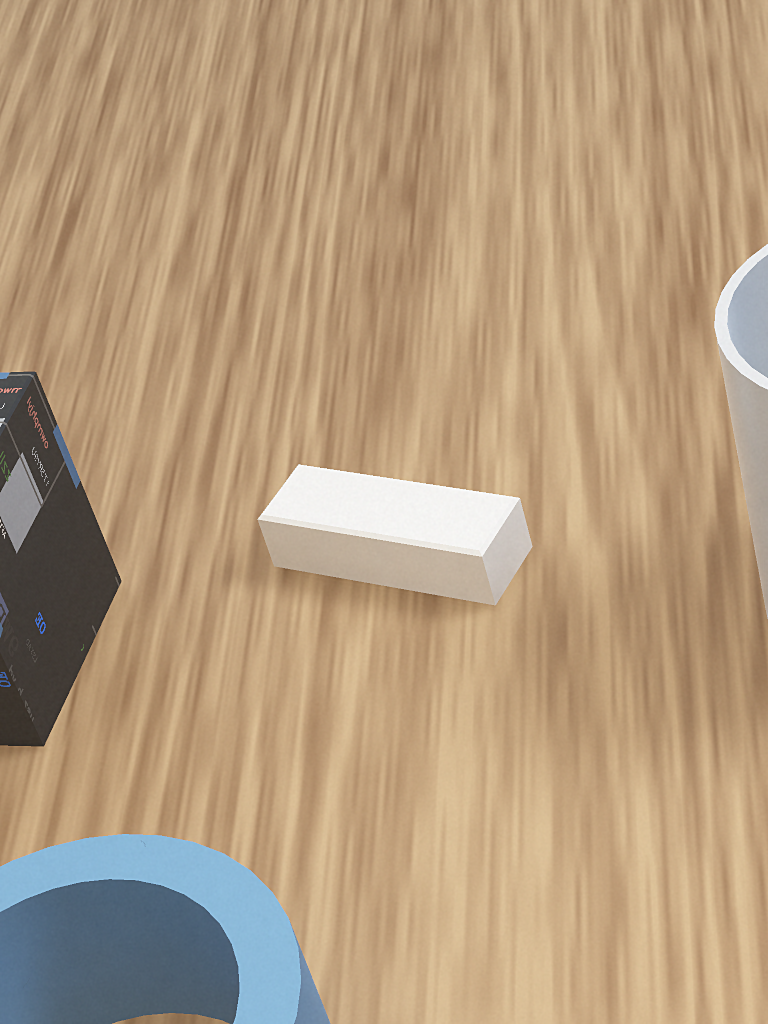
Prompt: The block at (397, 533) — depth (centimeters)? Format: JSON
Response: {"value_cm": 63.8}

Prompt: Depth to point (705, 323), please. In centimeters, please. Format: JSON
Response: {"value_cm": 71.1}

Prompt: I need to know which of point (551, 200) and point (86, 560) is farther from the camera. Format: JSON
Response: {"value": "point (551, 200)"}

